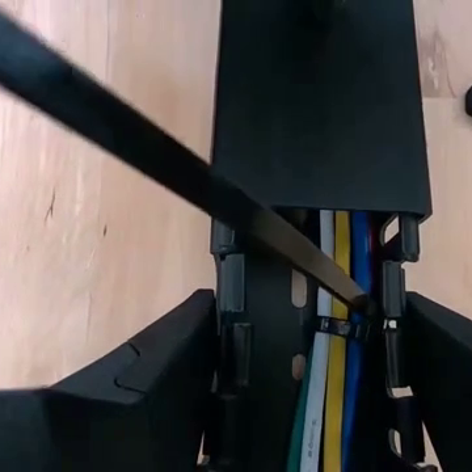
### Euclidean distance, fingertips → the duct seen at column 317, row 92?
That's about 0.054 metres.

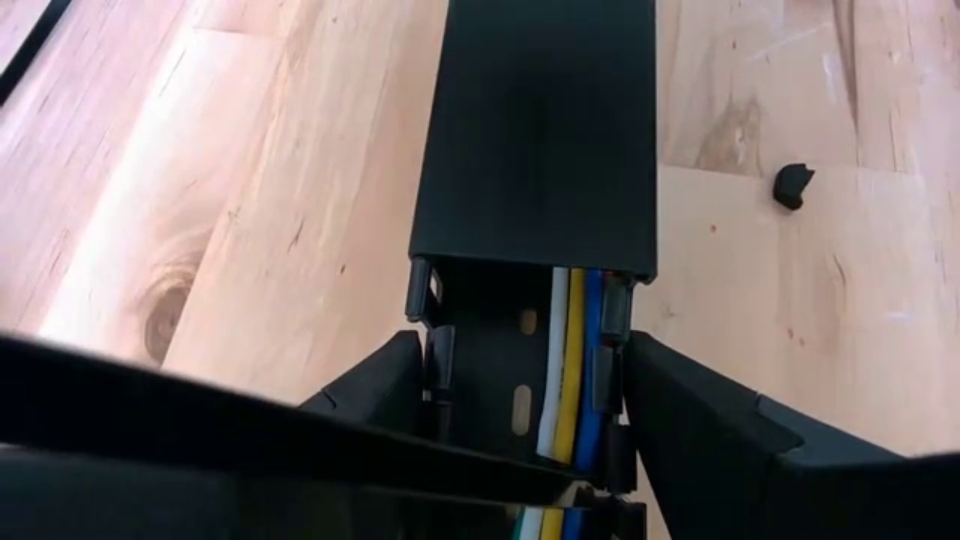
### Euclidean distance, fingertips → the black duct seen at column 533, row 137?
That's about 0.049 metres.

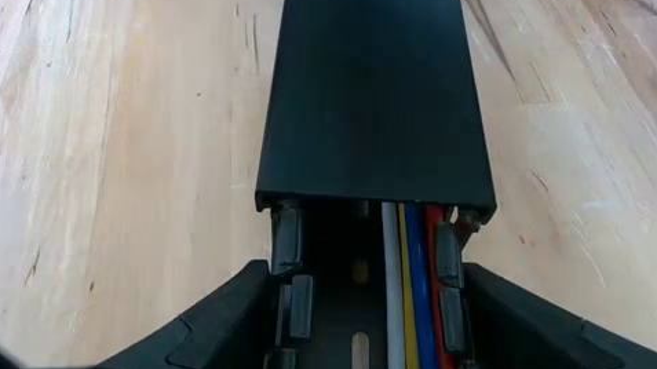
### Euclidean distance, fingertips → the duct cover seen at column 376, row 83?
That's about 0.049 metres.

